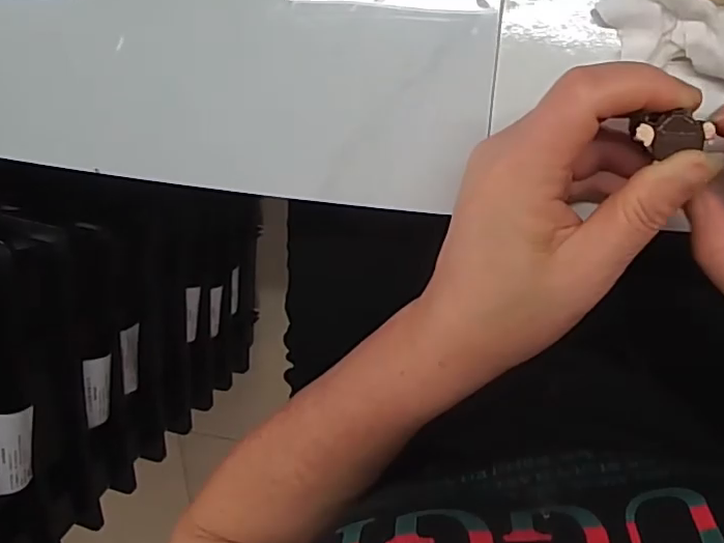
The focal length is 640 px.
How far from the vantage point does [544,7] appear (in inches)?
9.93

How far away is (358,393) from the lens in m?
0.268

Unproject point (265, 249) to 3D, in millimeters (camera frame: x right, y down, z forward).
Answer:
(-165, -33, 1085)

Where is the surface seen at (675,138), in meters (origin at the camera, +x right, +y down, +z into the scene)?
(0.105, -0.044, 0.193)

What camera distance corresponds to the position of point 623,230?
0.202 m

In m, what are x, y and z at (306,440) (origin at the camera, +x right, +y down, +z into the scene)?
(-0.028, 0.077, 0.284)

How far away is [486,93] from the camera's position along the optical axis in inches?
10.42

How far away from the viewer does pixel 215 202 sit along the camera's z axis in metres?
0.852

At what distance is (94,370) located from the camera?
60.3 cm

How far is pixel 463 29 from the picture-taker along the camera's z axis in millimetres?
262

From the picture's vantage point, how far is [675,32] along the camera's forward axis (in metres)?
0.232

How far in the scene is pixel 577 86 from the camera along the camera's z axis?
0.607ft
